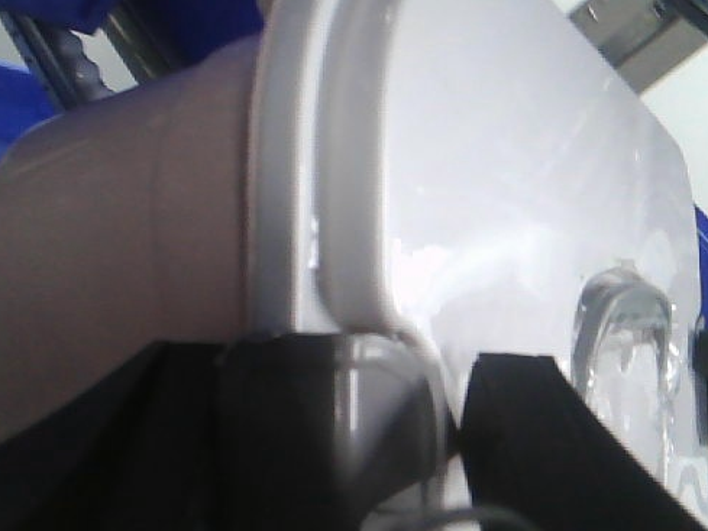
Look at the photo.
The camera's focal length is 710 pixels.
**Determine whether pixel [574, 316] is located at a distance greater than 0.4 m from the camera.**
no

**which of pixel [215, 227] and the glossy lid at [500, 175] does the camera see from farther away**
the glossy lid at [500, 175]

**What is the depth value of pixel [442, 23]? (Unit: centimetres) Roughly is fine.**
13 cm

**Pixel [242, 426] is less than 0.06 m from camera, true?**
no

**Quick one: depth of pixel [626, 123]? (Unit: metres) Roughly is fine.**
0.21 m

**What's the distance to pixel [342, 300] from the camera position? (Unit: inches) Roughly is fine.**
4 in

